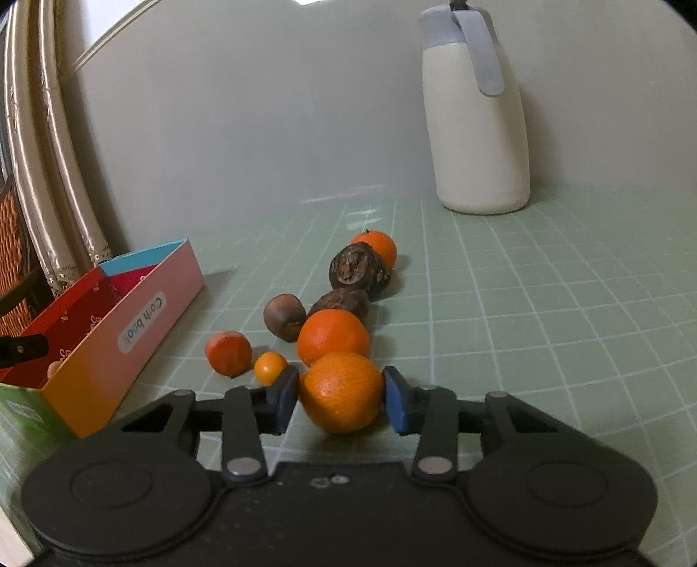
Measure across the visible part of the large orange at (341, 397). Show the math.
True span ≈ 3.4 cm
Edge pixels: (341, 352), (341, 433)
Apparent span = 433 - 352 = 81 px
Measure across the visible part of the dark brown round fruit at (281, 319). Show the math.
True span ≈ 3.0 cm
Edge pixels: (274, 335), (293, 295)
Apparent span = sqrt((293 - 274)^2 + (335 - 295)^2) = 44 px
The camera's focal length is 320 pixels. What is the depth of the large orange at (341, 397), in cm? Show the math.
Distance = focal length * true span / apparent span = 320 * 3.4 / 81 = 13.4 cm
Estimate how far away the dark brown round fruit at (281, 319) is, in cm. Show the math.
Distance = focal length * true span / apparent span = 320 * 3.0 / 44 = 21.8 cm
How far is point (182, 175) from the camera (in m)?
0.549
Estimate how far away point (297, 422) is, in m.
0.157
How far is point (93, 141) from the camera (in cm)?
54.2
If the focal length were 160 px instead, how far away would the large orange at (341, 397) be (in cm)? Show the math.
Distance = focal length * true span / apparent span = 160 * 3.4 / 81 = 6.7 cm
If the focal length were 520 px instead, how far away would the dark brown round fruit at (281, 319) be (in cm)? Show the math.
Distance = focal length * true span / apparent span = 520 * 3.0 / 44 = 35.5 cm
